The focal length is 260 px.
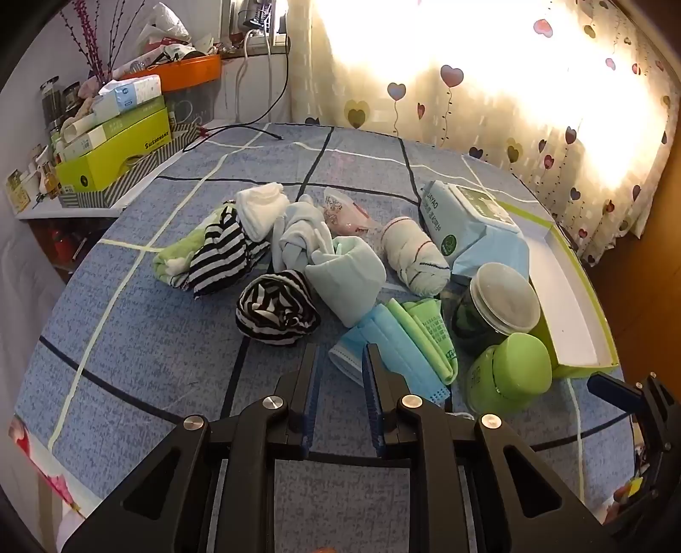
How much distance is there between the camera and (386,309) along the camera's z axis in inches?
7.54

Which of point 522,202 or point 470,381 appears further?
point 522,202

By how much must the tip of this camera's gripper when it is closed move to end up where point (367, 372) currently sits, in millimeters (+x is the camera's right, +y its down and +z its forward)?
(12, 0, -32)

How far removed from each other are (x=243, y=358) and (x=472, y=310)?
0.596ft

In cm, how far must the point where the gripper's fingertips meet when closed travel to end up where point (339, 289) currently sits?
6.7

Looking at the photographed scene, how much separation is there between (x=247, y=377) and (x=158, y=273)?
13.7cm

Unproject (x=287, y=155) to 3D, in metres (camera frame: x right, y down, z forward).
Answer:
(-0.089, -0.226, 0.411)

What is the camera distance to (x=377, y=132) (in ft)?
1.811

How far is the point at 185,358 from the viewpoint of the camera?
0.576 feet

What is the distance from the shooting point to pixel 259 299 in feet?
0.635

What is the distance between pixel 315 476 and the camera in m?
0.136

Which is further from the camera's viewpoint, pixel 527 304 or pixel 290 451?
pixel 527 304

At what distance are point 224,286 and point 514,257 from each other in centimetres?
27.9

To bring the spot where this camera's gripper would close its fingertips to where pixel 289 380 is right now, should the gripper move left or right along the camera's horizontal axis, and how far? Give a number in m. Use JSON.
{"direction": "left", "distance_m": 0.018}

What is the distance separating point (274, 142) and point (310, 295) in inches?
15.37

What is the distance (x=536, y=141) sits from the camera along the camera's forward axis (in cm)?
49.3

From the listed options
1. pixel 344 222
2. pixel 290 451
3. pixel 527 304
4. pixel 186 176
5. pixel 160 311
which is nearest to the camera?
pixel 290 451

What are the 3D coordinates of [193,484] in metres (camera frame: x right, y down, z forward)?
(-0.036, 0.050, 0.043)

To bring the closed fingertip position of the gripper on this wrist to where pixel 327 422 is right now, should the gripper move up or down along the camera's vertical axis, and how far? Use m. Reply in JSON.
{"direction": "down", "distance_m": 0.059}

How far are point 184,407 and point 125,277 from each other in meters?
0.166

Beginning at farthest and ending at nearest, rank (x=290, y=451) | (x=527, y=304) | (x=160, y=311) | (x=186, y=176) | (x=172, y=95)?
(x=172, y=95), (x=186, y=176), (x=160, y=311), (x=527, y=304), (x=290, y=451)

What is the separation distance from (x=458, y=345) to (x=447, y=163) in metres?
0.441

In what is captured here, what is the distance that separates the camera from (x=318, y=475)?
0.449 ft

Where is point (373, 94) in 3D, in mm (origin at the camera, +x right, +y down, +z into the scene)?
(82, -447, 488)

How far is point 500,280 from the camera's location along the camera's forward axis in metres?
0.188

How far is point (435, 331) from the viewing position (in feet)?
0.635

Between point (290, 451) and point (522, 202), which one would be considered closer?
point (290, 451)
